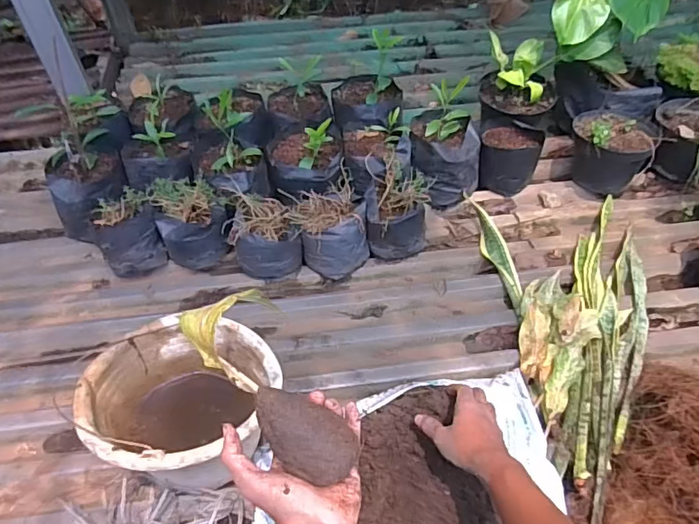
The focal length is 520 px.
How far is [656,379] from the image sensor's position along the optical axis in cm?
73.8

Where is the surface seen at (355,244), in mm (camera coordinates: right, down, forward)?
(12, -32, 954)

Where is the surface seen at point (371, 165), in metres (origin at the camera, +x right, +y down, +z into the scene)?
(0.044, -0.188, 1.005)

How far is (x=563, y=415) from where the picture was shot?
78.5 cm

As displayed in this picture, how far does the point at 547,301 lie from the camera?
0.930m

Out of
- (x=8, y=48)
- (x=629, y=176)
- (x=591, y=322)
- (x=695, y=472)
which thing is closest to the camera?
(x=695, y=472)

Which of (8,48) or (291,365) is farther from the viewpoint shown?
(8,48)

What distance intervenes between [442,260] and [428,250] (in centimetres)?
3.6

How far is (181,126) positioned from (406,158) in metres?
0.481

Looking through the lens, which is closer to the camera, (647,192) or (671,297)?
(671,297)

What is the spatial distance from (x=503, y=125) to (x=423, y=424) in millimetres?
703

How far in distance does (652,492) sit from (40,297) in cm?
104.7

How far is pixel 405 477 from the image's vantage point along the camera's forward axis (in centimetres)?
65.6

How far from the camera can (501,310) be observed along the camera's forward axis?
3.061 ft

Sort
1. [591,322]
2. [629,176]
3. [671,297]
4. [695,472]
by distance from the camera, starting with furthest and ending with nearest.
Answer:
[629,176]
[671,297]
[591,322]
[695,472]

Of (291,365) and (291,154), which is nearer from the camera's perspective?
(291,365)

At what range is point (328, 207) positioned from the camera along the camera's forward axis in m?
0.975

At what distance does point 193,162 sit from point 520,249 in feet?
2.202

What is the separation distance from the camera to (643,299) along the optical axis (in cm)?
91.5

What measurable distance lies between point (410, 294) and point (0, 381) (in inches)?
28.11

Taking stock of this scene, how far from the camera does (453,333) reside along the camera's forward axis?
2.976 feet

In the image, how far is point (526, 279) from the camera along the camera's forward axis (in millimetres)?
948

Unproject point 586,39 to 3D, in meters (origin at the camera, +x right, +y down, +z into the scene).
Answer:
(0.478, -0.448, 1.038)
